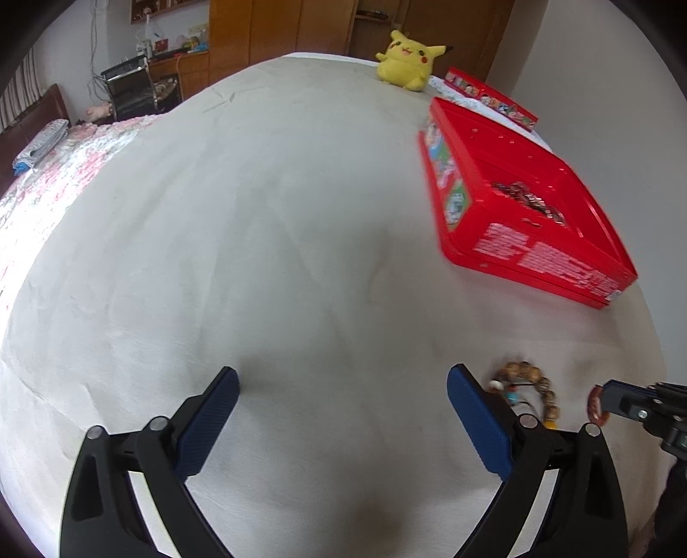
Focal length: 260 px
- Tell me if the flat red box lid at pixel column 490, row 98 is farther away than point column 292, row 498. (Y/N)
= Y.
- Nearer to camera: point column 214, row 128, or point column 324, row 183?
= point column 324, row 183
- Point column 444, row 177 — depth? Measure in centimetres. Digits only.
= 19.5
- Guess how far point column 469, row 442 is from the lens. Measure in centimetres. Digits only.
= 11.4
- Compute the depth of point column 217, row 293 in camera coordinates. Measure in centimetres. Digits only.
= 13.8
